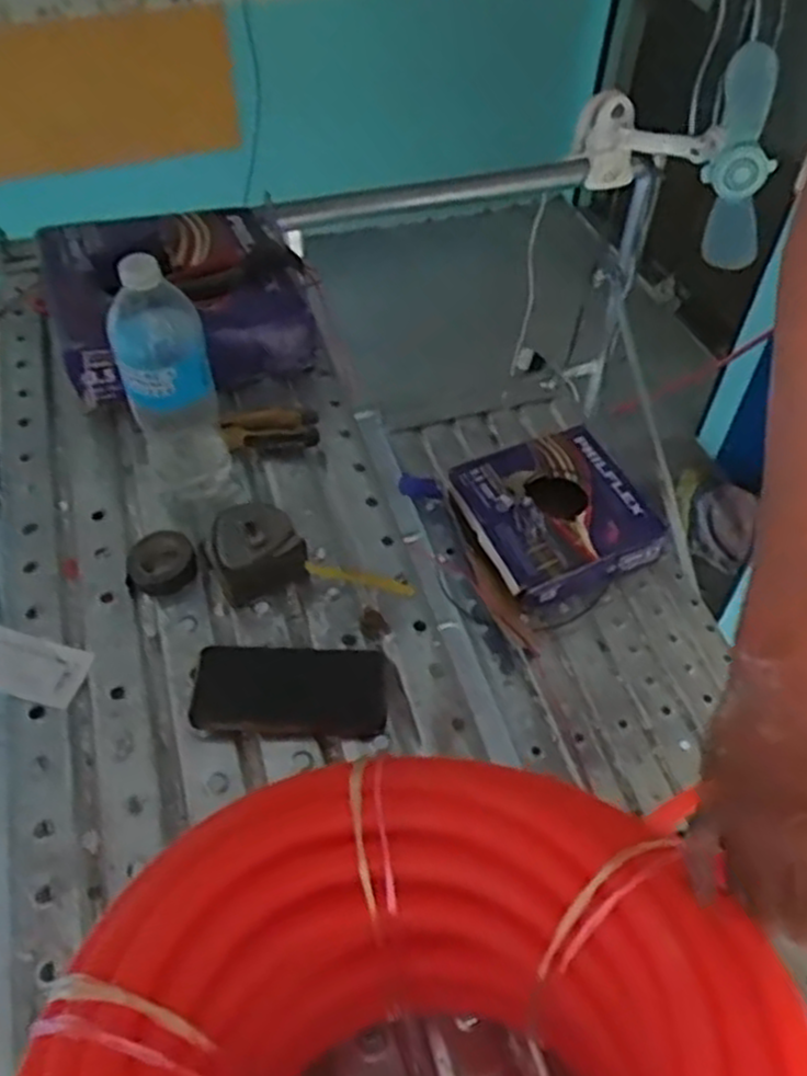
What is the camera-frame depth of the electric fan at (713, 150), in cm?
123.5
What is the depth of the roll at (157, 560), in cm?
79.2
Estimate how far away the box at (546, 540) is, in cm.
135.7
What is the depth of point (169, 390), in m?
0.740
